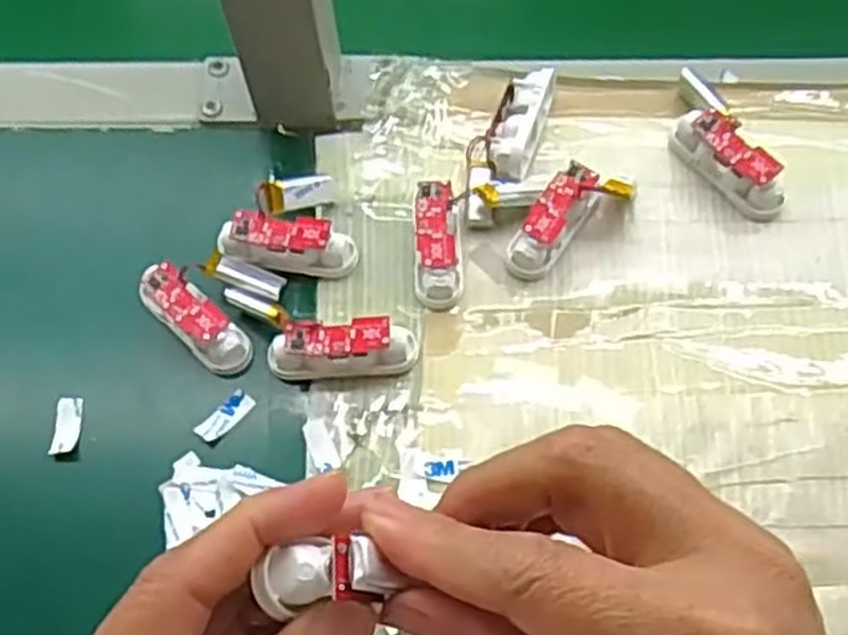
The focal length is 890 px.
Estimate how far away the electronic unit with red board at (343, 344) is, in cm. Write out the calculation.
Opposite edges: (267, 353), (418, 343)
Physical span ≈ 6.5 cm
Span in the image = √((418 − 267)² + (353 − 343)²) = 151 px
Distance from the camera = focal length × physical span ÷ span in the image = 890 × 6.5 ÷ 151 = 38.3 cm
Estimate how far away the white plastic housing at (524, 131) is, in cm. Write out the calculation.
Opposite edges: (541, 68), (500, 179)
Physical span ≈ 5.5 cm
Span in the image = √((541 − 500)² + (179 − 68)²) = 118 px
Distance from the camera = focal length × physical span ÷ span in the image = 890 × 5.5 ÷ 118 = 41.5 cm
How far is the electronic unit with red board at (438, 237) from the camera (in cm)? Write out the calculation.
Opposite edges: (437, 180), (439, 311)
Physical span ≈ 5.8 cm
Span in the image = √((439 − 437)² + (311 − 180)²) = 131 px
Distance from the camera = focal length × physical span ÷ span in the image = 890 × 5.8 ÷ 131 = 39.4 cm
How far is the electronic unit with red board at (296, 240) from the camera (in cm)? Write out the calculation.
Opposite edges: (219, 231), (358, 255)
Physical span ≈ 6.3 cm
Span in the image = √((358 − 219)² + (255 − 231)²) = 141 px
Distance from the camera = focal length × physical span ÷ span in the image = 890 × 6.3 ÷ 141 = 39.8 cm
